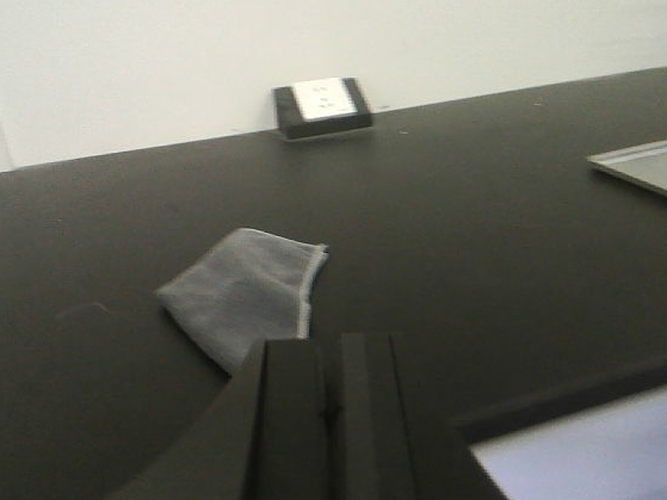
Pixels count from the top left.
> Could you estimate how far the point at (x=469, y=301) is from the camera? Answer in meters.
0.469
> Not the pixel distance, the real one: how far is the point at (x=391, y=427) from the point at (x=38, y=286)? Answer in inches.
21.1
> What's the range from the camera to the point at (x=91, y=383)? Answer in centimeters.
40.8
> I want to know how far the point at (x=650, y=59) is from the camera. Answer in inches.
46.4
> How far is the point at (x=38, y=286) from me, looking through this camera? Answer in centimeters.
54.5
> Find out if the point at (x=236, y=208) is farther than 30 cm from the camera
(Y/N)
Y
